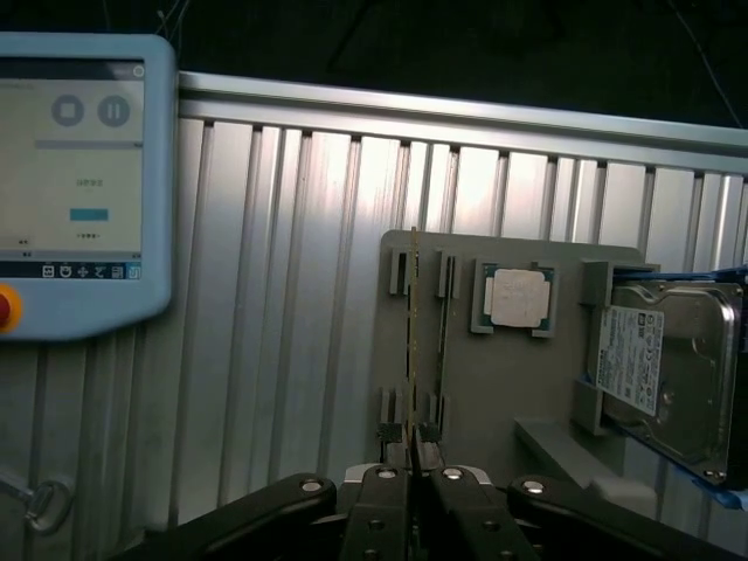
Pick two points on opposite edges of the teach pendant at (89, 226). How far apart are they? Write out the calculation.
True size ~ 22.1 cm
Edge pixels: (89, 34), (89, 336)
Apparent size = 336 - 34 = 302 px
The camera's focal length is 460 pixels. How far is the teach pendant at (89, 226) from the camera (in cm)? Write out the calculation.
Depth = focal length * true size / apparent size = 460 * 22.1 / 302 = 33.7 cm
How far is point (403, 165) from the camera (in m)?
0.371
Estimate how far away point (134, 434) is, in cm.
37.3
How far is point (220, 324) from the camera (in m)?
0.370
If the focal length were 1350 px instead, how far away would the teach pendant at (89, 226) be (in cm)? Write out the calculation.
Depth = focal length * true size / apparent size = 1350 * 22.1 / 302 = 98.8 cm
